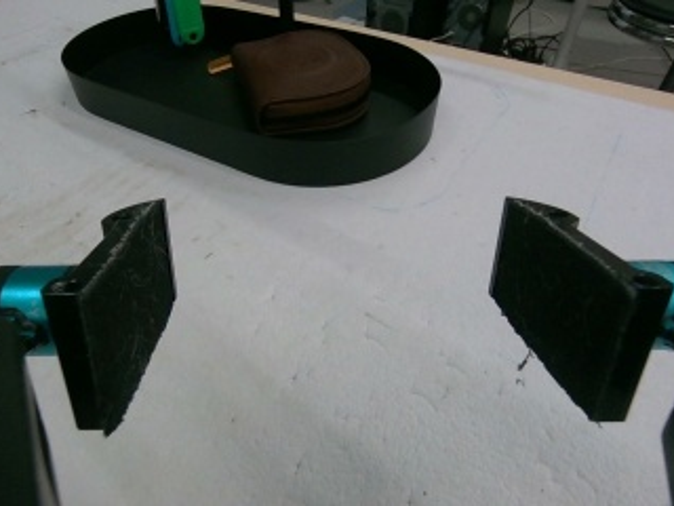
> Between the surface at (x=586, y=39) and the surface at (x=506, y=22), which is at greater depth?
the surface at (x=586, y=39)
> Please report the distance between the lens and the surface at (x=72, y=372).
70 millimetres
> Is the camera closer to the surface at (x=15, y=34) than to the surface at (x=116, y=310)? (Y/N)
N
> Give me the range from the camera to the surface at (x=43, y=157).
283 millimetres
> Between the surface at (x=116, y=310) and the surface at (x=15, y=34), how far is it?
517 millimetres
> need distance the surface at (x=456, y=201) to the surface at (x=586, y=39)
2202 millimetres
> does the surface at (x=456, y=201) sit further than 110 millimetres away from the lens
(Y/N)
Y
